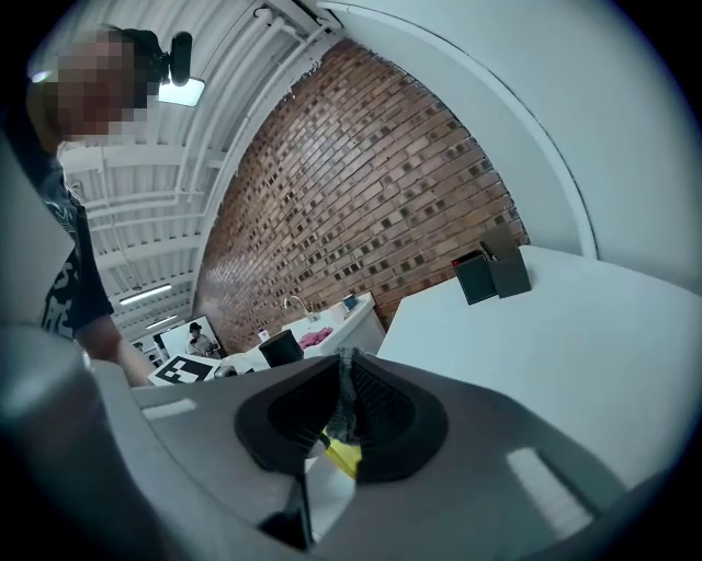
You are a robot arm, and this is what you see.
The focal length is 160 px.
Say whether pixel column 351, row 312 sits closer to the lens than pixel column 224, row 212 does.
yes
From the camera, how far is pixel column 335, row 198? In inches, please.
34.9
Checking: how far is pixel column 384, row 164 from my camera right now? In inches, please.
27.9
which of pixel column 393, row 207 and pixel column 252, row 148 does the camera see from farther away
pixel column 252, row 148
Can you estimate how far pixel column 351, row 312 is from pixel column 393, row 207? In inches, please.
21.9
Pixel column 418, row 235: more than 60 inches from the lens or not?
no
